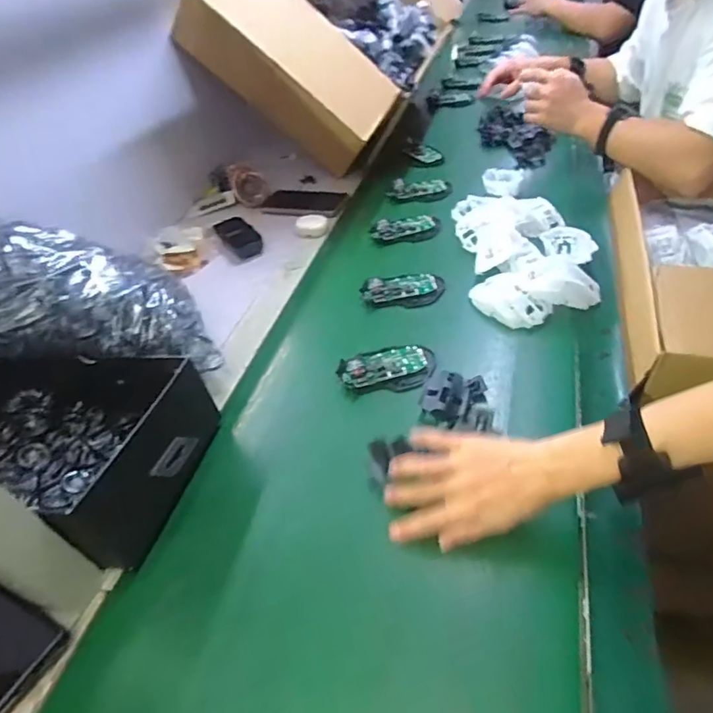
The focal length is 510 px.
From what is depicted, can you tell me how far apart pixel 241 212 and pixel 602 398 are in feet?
2.453

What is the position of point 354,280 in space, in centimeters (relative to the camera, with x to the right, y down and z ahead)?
(0.4, -11.0, 78.0)

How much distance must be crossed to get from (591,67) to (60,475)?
1.487m

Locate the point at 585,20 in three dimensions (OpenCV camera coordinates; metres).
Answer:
(0.865, -1.246, 1.889)

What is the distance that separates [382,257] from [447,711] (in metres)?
0.616

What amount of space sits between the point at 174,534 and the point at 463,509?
28.0 cm

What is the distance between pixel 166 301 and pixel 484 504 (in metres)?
0.427

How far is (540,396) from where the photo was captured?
1.824 ft

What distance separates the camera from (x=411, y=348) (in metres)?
0.636

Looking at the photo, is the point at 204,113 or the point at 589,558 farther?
the point at 204,113

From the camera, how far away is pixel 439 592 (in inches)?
19.68

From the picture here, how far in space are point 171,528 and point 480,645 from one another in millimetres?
322

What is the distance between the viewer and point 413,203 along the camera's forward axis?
3.149ft

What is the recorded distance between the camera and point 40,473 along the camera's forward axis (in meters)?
0.583

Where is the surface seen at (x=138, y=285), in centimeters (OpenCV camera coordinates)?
(-23.7, -7.7, 62.5)

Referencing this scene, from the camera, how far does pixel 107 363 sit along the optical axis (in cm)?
60.5

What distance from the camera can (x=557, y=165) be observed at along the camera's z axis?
1.016 meters

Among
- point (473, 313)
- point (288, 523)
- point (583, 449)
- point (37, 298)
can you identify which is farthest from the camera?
point (473, 313)

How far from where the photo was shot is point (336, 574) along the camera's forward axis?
51.0 centimetres

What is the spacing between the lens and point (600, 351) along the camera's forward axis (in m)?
0.589

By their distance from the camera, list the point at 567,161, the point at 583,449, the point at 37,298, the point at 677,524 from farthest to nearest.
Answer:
1. the point at 567,161
2. the point at 677,524
3. the point at 37,298
4. the point at 583,449

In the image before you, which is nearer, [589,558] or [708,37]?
[589,558]
